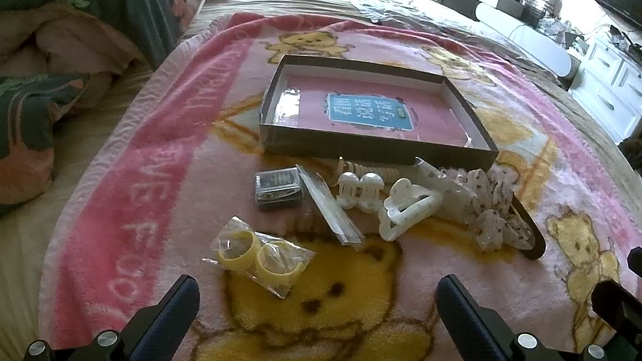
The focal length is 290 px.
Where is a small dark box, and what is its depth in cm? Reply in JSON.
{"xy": [278, 189], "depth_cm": 26.5}
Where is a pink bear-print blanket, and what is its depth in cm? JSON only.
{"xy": [410, 275], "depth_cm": 23.1}
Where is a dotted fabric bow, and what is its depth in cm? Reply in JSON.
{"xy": [495, 206], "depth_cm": 27.0}
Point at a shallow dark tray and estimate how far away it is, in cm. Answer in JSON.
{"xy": [363, 141], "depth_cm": 31.1}
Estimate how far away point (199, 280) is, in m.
0.220
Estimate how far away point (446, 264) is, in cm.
24.0
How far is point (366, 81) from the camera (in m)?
0.475
